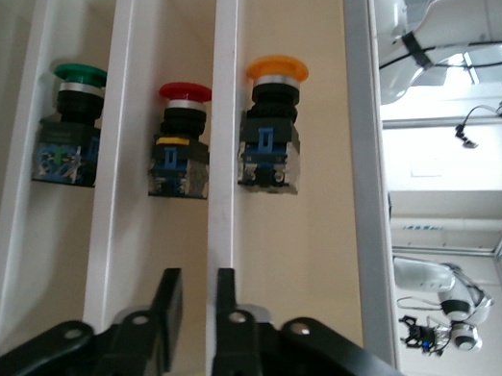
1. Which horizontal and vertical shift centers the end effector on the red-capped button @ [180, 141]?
0.7 in left, 2.4 in up
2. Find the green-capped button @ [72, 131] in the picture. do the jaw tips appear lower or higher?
lower
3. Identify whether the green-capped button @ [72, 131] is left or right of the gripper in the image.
left
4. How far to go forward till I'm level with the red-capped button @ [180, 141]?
~3.1 in
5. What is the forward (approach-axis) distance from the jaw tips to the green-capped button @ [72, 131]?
~3.0 in
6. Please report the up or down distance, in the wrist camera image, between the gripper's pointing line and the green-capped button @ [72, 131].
2.6 in up
